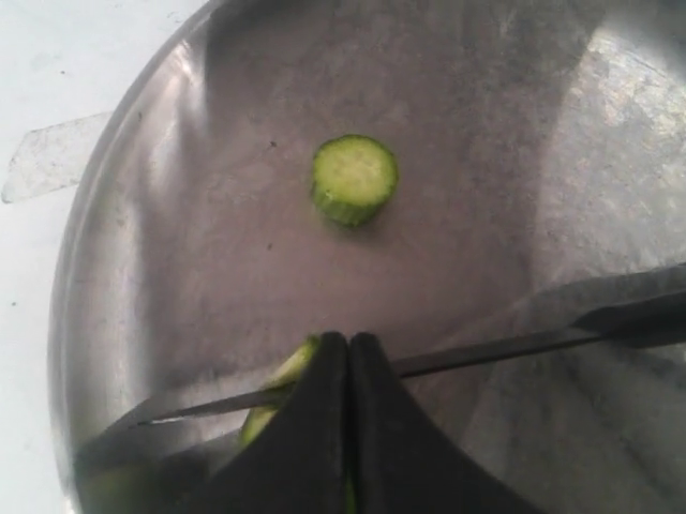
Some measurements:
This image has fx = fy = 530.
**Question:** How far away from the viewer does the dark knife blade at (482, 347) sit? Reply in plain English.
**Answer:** The estimated depth of the dark knife blade at (482, 347) from the camera is 15.1 centimeters.

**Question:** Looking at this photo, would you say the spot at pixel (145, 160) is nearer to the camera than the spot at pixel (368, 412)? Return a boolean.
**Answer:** False

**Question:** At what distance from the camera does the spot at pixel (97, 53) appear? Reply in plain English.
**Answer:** Seen from the camera, the spot at pixel (97, 53) lies at a depth of 16.3 centimeters.

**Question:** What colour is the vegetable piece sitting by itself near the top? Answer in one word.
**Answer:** Green

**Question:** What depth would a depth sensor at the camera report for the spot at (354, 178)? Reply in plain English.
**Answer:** The distance between the lens and the spot at (354, 178) is 14.6 centimeters.

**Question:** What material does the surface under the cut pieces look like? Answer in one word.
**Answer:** Metal

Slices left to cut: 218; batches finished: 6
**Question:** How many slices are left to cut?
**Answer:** There are 218 slices left to cut.

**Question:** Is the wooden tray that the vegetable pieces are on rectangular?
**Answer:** No, the pieces are on a rounded metal tray, not a rectangular wooden one.

